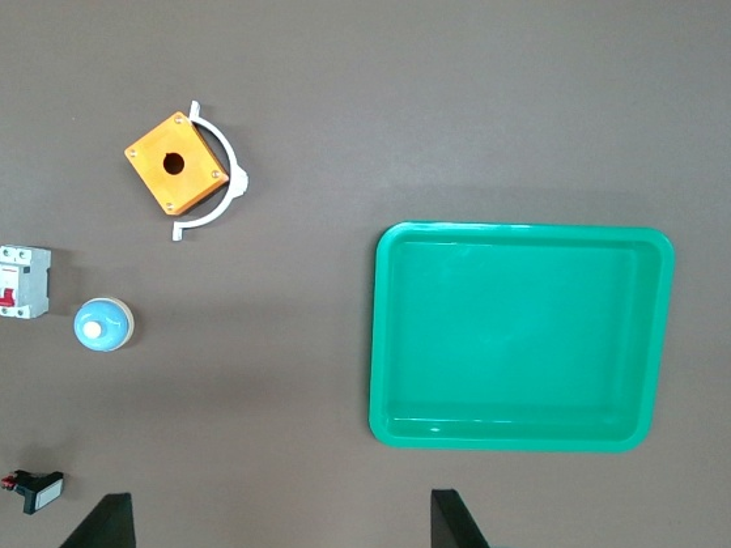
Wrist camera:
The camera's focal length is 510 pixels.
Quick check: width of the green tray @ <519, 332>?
0.329 metres
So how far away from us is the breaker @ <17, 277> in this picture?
0.530 metres
